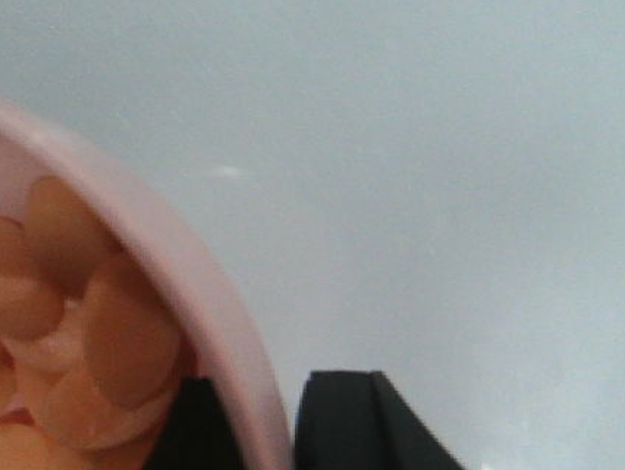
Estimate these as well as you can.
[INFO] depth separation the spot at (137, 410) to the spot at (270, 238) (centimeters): 6.8
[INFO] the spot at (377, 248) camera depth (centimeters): 20.4
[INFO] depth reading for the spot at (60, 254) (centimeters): 13.5
